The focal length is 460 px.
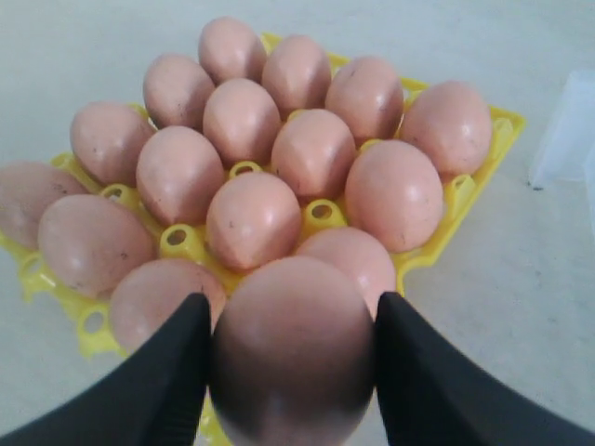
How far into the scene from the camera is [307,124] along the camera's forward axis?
220 mm

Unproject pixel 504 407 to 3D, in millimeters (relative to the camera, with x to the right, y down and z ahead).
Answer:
(31, 30, 69)

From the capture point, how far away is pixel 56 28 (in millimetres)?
463

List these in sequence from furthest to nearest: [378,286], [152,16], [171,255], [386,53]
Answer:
[152,16] > [386,53] > [171,255] > [378,286]

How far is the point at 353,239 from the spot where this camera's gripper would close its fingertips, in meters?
0.07

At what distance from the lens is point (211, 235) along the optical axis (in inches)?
7.78

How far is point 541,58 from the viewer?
0.35 meters

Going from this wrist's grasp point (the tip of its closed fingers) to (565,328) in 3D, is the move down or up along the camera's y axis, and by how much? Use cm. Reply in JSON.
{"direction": "down", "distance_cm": 2.7}

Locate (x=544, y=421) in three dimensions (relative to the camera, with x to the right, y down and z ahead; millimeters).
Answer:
(35, 31, 65)

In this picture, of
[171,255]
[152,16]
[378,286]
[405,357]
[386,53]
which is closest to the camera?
[405,357]

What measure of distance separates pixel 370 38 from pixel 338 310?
1.108 feet

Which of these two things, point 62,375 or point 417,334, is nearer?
point 417,334

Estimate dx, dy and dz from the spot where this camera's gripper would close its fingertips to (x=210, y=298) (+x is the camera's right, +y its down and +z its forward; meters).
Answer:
(-0.033, 0.005, 0.059)

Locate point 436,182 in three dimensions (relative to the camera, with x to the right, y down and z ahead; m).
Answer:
(0.061, -0.009, 0.200)

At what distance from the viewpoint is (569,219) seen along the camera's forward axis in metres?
0.26

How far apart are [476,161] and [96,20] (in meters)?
0.41

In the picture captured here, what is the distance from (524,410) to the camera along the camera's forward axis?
0.223 ft

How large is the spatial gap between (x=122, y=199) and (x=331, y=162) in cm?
10.7

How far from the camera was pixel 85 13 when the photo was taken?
1.565ft

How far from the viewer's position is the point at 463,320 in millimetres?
225

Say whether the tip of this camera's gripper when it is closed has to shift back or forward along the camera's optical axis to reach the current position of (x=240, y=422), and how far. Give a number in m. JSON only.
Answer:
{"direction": "back", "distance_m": 0.021}

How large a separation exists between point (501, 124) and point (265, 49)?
6.40 inches

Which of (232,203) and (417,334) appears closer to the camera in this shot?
(417,334)

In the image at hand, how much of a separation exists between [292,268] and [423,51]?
315mm

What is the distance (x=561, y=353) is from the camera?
211mm

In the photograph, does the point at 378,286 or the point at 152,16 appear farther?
the point at 152,16

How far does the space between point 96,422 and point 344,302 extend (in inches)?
2.20
